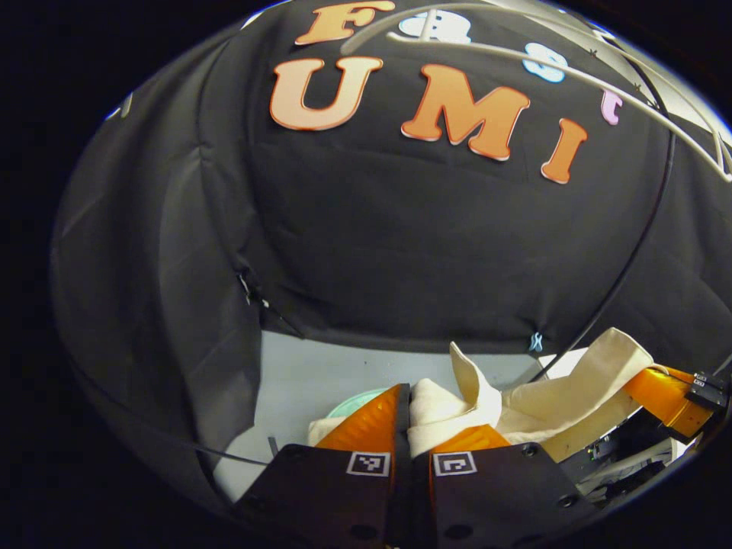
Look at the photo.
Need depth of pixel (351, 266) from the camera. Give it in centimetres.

95.3 cm or so.

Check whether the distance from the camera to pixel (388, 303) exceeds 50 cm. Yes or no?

Yes

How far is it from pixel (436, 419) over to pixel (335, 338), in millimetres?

1242 mm or so.

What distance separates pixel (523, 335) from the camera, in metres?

1.286 m, roughly.

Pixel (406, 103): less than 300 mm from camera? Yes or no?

No

